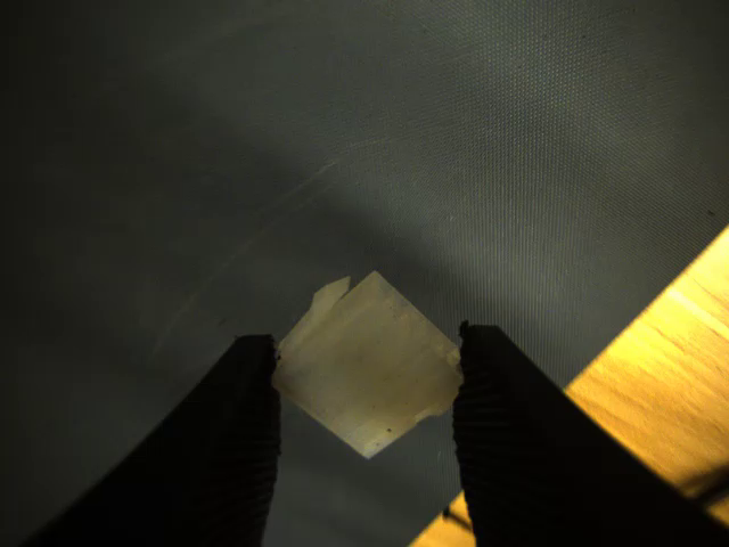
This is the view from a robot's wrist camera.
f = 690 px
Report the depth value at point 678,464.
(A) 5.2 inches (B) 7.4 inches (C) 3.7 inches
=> B
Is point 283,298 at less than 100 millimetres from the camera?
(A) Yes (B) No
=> B
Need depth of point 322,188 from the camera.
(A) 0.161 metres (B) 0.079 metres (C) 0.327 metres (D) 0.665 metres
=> A
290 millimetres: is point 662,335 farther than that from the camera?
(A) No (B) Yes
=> A
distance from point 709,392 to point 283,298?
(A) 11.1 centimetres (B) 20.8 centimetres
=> A
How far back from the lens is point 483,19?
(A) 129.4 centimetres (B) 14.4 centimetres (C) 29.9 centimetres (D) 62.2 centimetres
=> B
